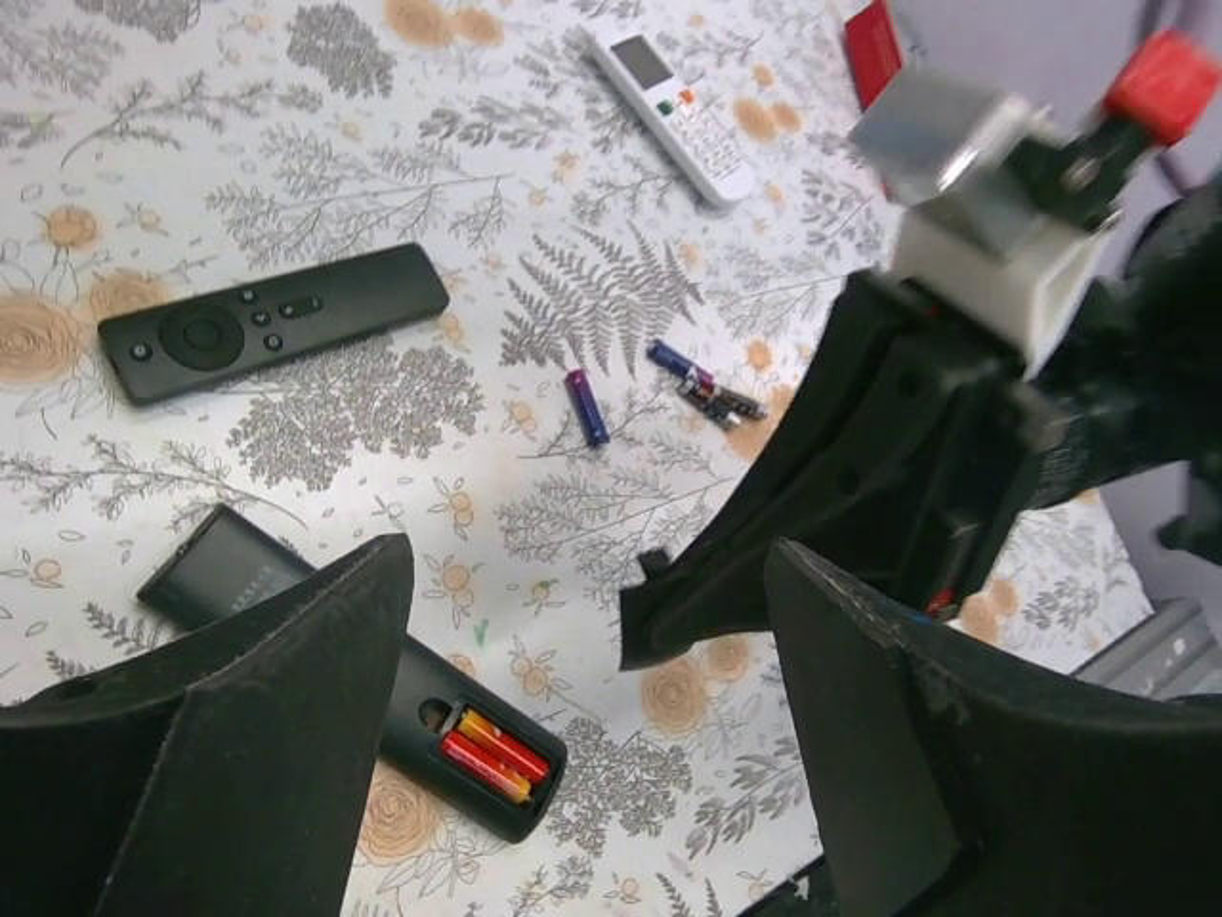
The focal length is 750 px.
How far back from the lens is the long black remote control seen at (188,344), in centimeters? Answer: 30.7 cm.
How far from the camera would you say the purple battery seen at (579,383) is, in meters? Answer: 0.404 m.
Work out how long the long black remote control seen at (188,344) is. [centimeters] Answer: 14.9 cm.
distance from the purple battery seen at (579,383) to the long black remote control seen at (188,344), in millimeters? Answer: 187 mm.
